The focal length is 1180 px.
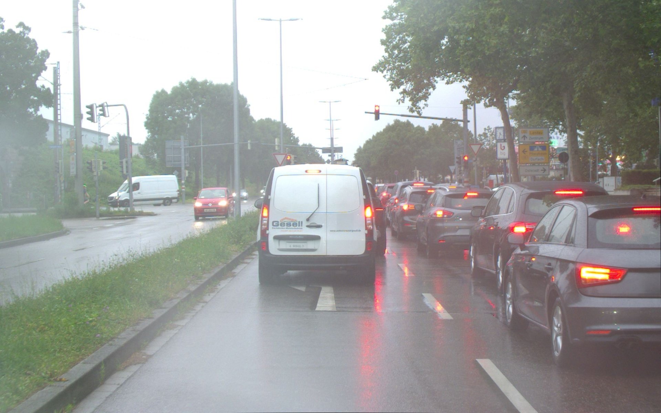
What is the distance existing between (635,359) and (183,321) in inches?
212

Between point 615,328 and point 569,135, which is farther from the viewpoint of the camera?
point 569,135

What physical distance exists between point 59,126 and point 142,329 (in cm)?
3577

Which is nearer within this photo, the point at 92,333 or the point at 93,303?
the point at 92,333

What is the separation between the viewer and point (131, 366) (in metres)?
9.65

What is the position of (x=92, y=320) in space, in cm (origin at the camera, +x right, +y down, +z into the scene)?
(-202, 101, 1012)

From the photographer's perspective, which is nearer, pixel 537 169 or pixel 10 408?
pixel 10 408

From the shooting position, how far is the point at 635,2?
3029 cm

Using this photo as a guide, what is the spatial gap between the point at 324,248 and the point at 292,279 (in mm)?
670

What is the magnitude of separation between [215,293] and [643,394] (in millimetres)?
7923

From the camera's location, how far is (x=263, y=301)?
15.0 m

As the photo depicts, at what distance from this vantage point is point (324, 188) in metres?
17.0

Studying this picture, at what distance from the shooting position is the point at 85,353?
939cm

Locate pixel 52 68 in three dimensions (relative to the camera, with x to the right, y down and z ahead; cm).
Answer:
(-1058, -510, 4527)

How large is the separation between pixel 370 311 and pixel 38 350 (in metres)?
8.70

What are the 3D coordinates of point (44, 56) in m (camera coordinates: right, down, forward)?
(-10.69, -5.46, 44.49)

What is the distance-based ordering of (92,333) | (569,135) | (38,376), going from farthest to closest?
1. (569,135)
2. (92,333)
3. (38,376)

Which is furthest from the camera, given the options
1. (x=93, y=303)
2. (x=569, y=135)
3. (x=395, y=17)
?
(x=395, y=17)

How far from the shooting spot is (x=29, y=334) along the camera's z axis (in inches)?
408

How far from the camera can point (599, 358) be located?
9.17 m

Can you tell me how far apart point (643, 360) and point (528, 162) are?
4658 centimetres

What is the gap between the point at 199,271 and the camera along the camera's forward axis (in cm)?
1684

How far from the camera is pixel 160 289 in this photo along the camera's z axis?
12972mm
